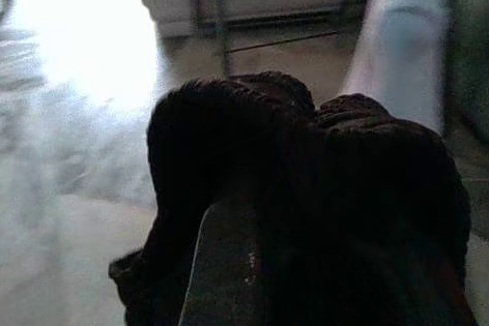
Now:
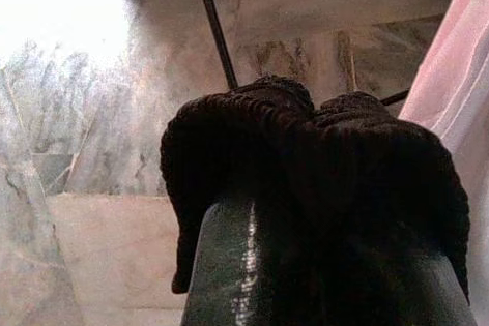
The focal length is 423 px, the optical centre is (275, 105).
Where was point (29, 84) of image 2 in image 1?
[65, 107]
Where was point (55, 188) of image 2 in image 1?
[65, 190]
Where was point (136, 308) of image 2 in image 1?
[110, 296]
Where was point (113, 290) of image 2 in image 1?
[94, 278]
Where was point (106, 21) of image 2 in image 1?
[139, 70]
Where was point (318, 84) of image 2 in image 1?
hidden
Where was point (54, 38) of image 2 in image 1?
[94, 76]
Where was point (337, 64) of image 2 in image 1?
hidden
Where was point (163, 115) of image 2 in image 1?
hidden
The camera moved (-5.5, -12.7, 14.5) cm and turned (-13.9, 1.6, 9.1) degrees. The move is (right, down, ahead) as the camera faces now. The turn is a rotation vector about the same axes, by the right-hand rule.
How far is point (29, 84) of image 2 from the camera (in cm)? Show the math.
In image 1: (65, 107)
Lens distortion: small
Corrected for the turn = (65, 107) rotated by (13.9, -1.6, -9.1) degrees = (41, 38)
Shift in y = 38 − 84 = -46 px
Pixels from centre = 38 − 105 = -67 px
Depth = (focal length × move down − pixels from centre × move ahead) / shift = (423 × (-12.7) − (-67) × 14.5) / (-46) = (-5372.1 − (-971.5)) / (-46) = -4400.6 / (-46) = 95.7 cm
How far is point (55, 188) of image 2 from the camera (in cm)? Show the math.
In image 1: (65, 190)
Lens distortion: small
Corrected for the turn = (65, 190) rotated by (13.9, -1.6, -9.1) degrees = (64, 120)
Shift in y = 120 − 188 = -68 px
Pixels from centre = 120 − 105 = 15 px
Depth = (focal length × move down − pixels from centre × move ahead) / shift = (423 × (-12.7) − 15 × 14.5) / (-68) = (-5372.1 − 217.5) / (-68) = -5589.6 / (-68) = 82.2 cm
